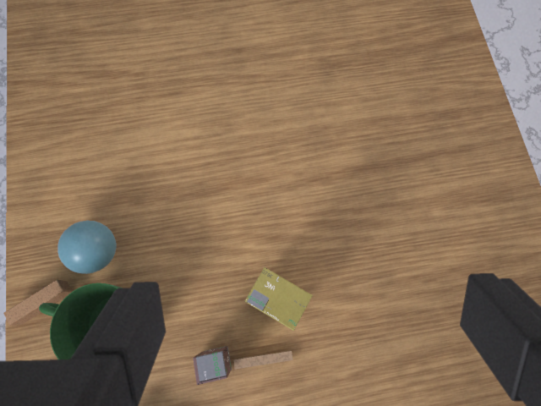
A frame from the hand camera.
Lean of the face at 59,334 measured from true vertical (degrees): 1
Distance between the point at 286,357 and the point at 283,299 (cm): 13.5
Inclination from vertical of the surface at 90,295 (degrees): 6
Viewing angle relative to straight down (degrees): 16
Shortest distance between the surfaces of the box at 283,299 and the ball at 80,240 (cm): 18.1
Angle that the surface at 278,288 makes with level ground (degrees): 0
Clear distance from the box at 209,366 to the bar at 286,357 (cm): 0.5
